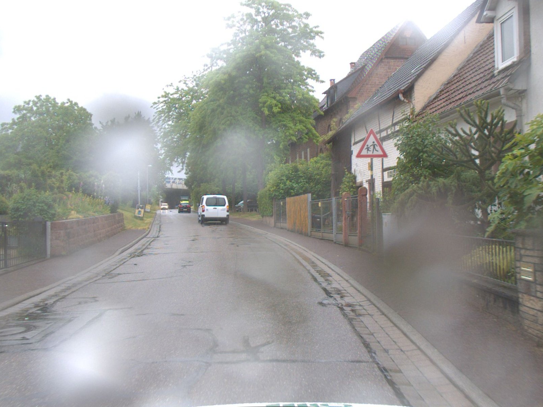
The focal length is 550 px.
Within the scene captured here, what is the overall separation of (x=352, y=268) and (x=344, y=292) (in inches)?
96.3

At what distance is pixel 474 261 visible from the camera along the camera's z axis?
26.8ft

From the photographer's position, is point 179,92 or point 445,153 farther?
point 179,92

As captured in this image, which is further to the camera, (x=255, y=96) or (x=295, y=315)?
(x=255, y=96)

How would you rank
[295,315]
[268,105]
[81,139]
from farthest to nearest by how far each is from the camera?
[268,105] > [81,139] > [295,315]

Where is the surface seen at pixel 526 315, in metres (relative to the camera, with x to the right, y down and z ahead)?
(2.71, 1.13, 5.77)

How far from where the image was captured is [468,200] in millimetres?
10021

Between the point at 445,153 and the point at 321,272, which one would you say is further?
the point at 321,272

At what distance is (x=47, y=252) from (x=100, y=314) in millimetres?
8595

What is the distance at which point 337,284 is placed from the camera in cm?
977

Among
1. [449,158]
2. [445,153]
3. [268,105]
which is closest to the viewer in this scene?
[449,158]

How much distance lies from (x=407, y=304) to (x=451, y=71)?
13.0 m

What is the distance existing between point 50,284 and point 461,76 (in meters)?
13.3

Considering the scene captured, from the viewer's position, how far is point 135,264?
1341cm

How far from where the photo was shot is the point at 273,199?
99.8ft

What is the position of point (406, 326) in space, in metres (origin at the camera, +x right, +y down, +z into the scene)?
(1.58, 1.37, 6.41)

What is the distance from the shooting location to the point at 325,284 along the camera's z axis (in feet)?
32.2

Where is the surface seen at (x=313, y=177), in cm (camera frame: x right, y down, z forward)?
(236, -140, 3075)

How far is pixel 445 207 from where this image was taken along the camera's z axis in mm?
11113

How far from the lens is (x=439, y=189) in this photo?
10.1 meters

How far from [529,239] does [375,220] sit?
8535mm

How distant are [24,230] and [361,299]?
1127 cm

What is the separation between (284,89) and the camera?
42.0 m
